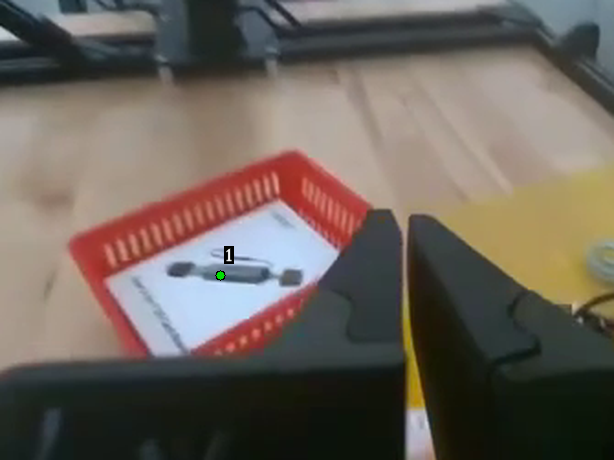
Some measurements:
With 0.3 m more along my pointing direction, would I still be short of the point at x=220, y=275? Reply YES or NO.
NO
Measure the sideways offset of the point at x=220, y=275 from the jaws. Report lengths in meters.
left by 0.093 m
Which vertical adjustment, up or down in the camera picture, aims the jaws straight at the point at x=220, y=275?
down
